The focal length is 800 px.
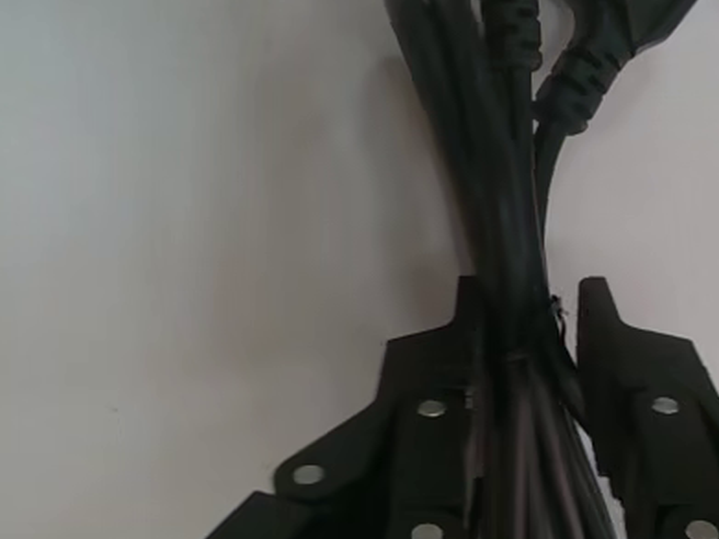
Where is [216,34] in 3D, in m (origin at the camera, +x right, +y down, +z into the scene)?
(-0.026, -0.044, 0.159)

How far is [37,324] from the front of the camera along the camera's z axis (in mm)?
151

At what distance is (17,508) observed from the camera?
15.0 cm

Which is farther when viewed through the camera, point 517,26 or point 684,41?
point 684,41

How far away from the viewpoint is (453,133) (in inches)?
5.44

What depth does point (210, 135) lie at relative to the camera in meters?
0.159

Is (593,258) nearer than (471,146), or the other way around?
(471,146)

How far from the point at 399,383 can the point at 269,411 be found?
5.3 centimetres

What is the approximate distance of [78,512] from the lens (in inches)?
5.98

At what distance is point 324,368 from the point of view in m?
0.164

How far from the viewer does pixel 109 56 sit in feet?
0.508

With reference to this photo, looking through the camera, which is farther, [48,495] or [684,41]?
[684,41]

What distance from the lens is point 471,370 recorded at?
0.376 ft

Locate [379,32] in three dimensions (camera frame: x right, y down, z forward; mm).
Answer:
(5, -49, 168)

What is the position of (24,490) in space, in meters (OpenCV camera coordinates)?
(-0.058, 0.039, 0.150)

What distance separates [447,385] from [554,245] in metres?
0.076

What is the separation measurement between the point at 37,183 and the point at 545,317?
92 millimetres

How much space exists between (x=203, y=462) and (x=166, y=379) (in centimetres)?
1.7

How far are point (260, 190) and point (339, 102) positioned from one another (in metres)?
0.024

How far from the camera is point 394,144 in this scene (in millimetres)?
168

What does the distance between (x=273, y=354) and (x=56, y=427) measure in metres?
0.040
